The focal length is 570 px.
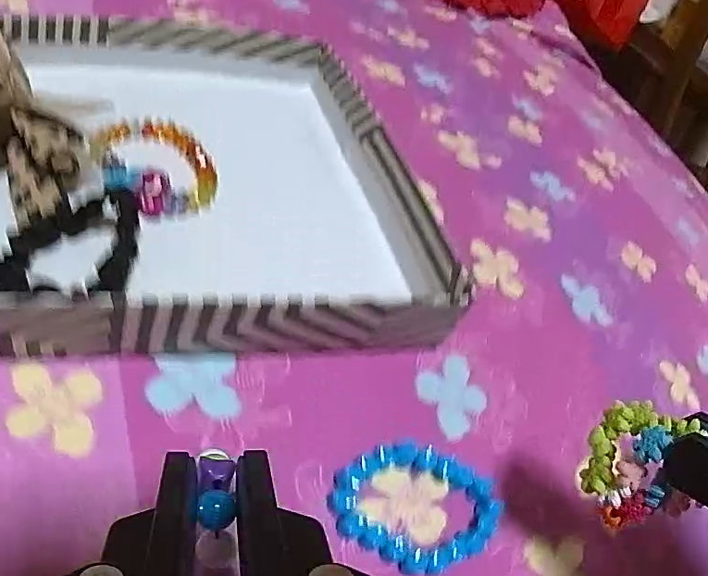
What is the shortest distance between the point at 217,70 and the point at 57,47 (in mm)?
106

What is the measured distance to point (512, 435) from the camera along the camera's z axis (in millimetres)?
249

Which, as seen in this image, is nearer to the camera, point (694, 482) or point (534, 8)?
point (694, 482)

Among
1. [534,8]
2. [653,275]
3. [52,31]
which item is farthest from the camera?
[534,8]

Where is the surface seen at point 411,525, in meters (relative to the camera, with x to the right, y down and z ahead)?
(0.025, 0.088, 0.201)

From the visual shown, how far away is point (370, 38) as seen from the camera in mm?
506

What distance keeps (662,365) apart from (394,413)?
0.717 ft

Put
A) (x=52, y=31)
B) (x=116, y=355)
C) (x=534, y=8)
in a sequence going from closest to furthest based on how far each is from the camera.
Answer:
(x=116, y=355), (x=52, y=31), (x=534, y=8)

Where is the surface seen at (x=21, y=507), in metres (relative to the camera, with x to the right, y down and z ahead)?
(-0.103, 0.071, 0.149)

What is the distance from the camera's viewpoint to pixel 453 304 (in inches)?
9.28

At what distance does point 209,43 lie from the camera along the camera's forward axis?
0.337 metres

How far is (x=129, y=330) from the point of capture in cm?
18.5

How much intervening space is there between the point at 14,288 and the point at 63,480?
0.262 feet

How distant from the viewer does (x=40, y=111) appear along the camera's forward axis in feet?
0.736

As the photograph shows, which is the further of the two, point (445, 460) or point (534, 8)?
point (534, 8)

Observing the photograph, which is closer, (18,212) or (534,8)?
(18,212)

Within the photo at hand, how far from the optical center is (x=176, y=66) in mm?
339

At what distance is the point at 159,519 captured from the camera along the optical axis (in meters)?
0.088

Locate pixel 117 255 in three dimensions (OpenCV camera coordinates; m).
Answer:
(-0.095, -0.014, 0.217)

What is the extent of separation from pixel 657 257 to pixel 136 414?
427 mm

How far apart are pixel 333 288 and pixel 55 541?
0.163m

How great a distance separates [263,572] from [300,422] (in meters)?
0.134

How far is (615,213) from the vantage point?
45.5 centimetres
